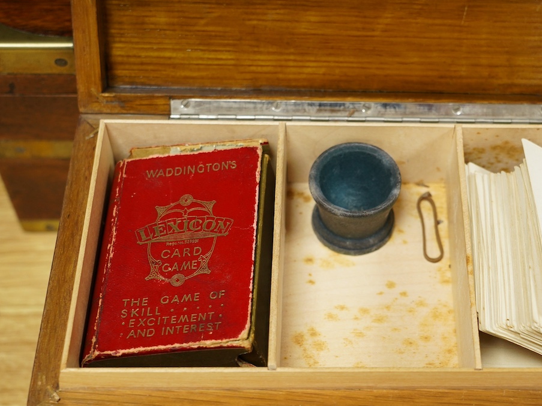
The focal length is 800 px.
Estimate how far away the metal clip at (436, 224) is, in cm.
42.7
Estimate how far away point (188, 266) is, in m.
0.366
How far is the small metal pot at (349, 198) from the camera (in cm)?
41.3
